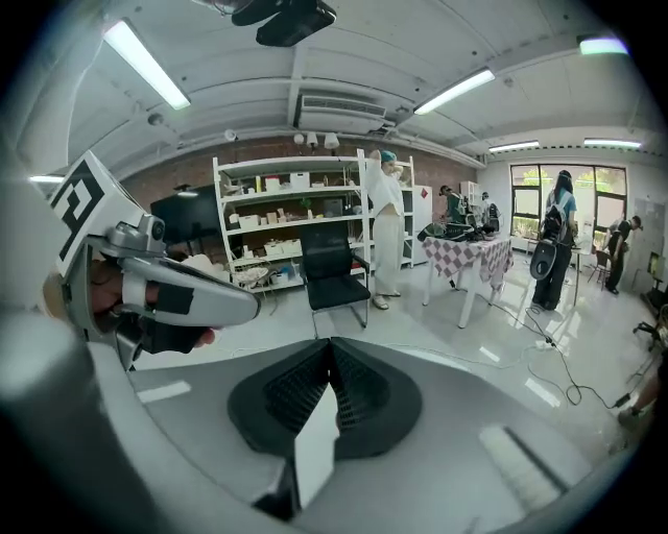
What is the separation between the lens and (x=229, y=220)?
76.22 inches

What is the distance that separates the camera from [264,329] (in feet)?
4.97

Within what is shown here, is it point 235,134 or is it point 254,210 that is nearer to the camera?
point 235,134

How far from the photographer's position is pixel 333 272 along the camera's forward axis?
1.57m

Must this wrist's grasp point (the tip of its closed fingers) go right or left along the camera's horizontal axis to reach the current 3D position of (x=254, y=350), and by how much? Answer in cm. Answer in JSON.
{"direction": "left", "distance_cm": 69.5}

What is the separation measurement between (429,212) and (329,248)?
2.28m

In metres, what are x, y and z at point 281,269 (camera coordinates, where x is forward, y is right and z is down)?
(2.218, -0.743, 0.101)

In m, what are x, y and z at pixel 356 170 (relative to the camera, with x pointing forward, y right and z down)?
(2.517, 0.408, -1.602)

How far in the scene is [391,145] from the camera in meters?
2.68

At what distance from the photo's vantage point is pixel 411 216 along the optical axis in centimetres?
250.4

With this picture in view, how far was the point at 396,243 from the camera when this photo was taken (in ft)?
5.00

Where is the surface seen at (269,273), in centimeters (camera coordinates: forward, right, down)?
(214.4, -88.9, 15.8)

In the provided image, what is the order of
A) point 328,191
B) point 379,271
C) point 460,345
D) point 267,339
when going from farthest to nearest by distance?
1. point 328,191
2. point 379,271
3. point 267,339
4. point 460,345

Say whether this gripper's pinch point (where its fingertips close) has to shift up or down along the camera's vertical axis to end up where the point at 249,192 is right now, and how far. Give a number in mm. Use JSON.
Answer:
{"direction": "up", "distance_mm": 968}

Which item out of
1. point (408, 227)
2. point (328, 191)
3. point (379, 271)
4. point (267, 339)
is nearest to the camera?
point (267, 339)

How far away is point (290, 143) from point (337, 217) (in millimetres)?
1590

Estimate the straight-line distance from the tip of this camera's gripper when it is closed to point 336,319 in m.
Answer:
1.60

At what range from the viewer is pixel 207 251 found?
2217 mm

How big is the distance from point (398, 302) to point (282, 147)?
292.4cm

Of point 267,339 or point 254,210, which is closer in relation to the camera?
point 267,339

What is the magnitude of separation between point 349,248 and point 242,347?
140.6cm

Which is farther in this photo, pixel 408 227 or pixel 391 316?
pixel 408 227

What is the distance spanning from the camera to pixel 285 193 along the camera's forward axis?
1.91m

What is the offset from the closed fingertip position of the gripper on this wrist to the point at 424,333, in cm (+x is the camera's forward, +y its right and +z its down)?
(112.7, 82.1, 57.9)

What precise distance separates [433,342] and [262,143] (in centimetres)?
347.1

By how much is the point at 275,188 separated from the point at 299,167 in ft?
1.85

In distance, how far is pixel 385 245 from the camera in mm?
1545
